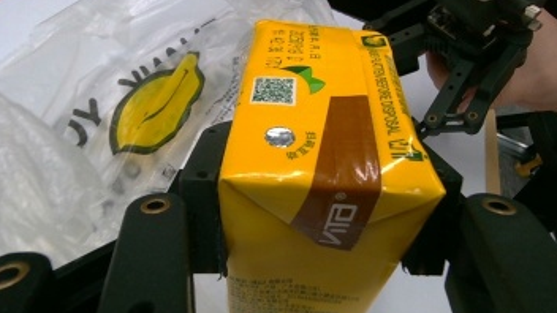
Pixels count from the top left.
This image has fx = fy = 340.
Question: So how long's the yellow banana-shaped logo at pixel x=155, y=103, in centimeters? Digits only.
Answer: 10.2

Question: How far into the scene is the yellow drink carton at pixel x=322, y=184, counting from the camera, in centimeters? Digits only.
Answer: 6.6

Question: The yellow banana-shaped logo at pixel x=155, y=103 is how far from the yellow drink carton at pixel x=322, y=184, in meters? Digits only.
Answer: 0.235

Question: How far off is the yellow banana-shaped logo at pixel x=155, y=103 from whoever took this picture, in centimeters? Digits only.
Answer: 27.5

